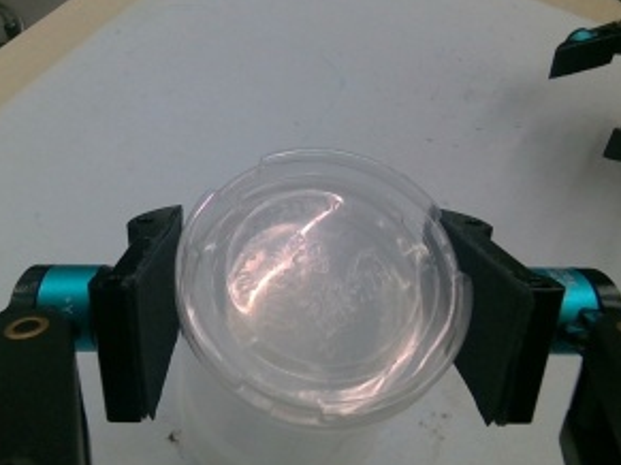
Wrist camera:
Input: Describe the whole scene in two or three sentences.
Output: Two black gripper jaws with shiny teal parts hold a round, transparent plastic item that catches bright reflections. Below is a pale tabletop with a few dark marks and a tan edge. Part of another black and teal device shows at the upper right.
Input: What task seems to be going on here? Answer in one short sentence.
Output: A gripper is holding a round, clear plastic item above a table.
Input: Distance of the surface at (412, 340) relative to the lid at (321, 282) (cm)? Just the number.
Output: 2.0
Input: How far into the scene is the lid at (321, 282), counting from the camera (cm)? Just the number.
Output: 9.4
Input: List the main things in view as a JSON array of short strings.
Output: ["clear round plastic container or lid", "black gripper jaws with teal parts", "white tabletop", "part of another black and teal device"]
